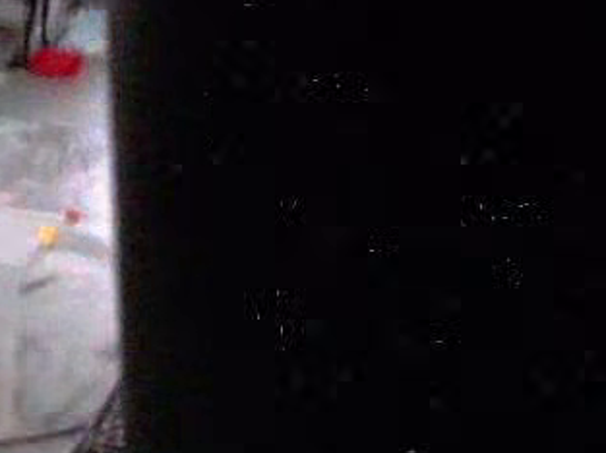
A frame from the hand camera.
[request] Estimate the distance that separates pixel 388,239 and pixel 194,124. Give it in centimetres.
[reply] 1.9 centimetres.
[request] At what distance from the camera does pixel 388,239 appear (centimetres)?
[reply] 6.8 centimetres.
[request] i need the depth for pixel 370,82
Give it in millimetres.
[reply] 66 millimetres.
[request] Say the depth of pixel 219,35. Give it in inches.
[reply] 2.6 inches.
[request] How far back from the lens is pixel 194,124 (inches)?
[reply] 2.6 inches.
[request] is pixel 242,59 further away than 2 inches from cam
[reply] Yes.
